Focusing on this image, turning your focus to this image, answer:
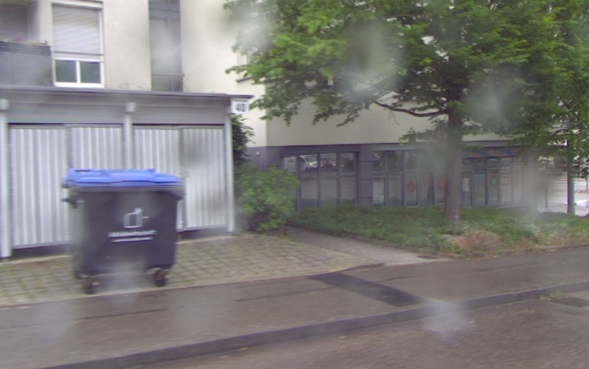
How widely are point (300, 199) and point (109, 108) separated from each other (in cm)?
631

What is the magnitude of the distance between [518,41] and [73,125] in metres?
8.13

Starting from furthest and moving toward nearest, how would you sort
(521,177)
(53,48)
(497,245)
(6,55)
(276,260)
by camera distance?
(521,177)
(53,48)
(6,55)
(497,245)
(276,260)

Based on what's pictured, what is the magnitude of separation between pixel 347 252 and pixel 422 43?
3412 millimetres

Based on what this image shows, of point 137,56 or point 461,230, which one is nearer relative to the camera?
point 461,230

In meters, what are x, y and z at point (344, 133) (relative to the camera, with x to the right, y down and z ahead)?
(1.38, -1.37, 15.15)

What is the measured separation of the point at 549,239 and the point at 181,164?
7066 millimetres

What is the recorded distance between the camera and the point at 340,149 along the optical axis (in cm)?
1544

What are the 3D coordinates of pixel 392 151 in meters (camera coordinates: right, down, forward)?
(3.00, -0.97, 16.82)

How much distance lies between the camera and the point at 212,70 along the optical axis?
1575 cm

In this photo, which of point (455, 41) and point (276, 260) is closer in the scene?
point (276, 260)

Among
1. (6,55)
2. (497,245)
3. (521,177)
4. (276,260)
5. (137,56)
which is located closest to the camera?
(276,260)

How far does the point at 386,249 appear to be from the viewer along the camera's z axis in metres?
9.12

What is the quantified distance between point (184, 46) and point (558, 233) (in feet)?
38.9

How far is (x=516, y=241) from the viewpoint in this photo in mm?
10027

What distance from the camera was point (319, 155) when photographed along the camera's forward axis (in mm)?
15182

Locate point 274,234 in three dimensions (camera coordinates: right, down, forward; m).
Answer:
(-0.35, 0.82, 9.35)

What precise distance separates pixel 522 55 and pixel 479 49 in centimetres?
231

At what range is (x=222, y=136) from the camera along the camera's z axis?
918 centimetres

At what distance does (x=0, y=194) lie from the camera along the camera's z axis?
7.26 metres

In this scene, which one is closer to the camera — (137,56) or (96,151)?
(96,151)

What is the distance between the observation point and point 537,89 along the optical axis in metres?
10.7

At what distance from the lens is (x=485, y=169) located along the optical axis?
19.0m
